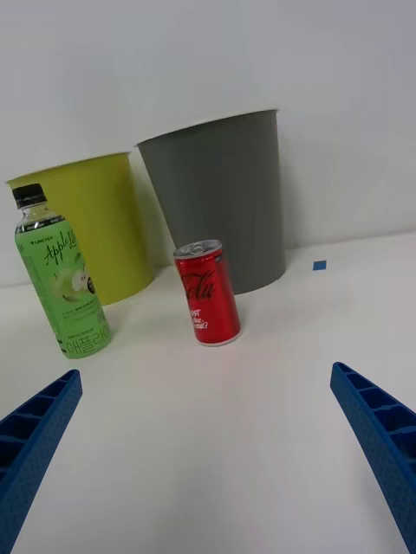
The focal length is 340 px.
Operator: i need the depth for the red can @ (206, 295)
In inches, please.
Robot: Roughly 13.6 in.
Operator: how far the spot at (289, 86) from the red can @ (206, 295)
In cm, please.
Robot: The distance is about 38.6 cm.
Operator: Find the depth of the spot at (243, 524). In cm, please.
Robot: Roughly 18.8 cm.
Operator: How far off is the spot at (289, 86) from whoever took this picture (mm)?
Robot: 524 mm.
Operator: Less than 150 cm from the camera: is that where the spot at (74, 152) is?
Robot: Yes.
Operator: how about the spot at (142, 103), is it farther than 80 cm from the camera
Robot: No.
